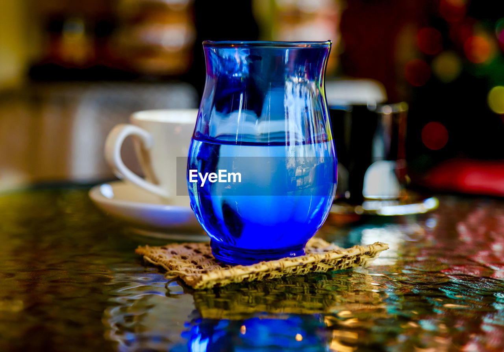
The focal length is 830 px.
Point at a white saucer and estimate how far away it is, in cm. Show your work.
Location: (147, 212)
Endpoints: (90, 189), (208, 238)
Apparent size = √((208 − 90)² + (238 − 189)²) = 128 px
Actual size ≈ 8.1 cm
Depth = focal length × actual size / apparent size = 830 × 8.1 / 128 = 52.5 cm
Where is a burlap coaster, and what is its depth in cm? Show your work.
Location: (223, 274)
Endpoints: (137, 252), (387, 248)
Apparent size = √((387 − 137)² + (252 − 248)²) = 250 px
Actual size ≈ 13.5 cm
Depth = focal length × actual size / apparent size = 830 × 13.5 / 250 = 44.8 cm
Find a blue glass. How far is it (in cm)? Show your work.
Location: (263, 149)
Endpoints: (255, 262), (269, 43)
Apparent size = √((269 − 255)² + (262 − 43)²) = 219 px
Actual size ≈ 11.4 cm
Depth = focal length × actual size / apparent size = 830 × 11.4 / 219 = 43.2 cm
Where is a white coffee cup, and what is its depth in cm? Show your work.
Location: (154, 149)
Endpoints: (147, 190), (161, 110)
Apparent size = √((161 − 147)² + (190 − 110)²) = 81 px
Actual size ≈ 5.5 cm
Depth = focal length × actual size / apparent size = 830 × 5.5 / 81 = 56.4 cm
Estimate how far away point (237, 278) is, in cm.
41.8
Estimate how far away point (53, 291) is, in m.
0.422
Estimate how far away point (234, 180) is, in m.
0.426
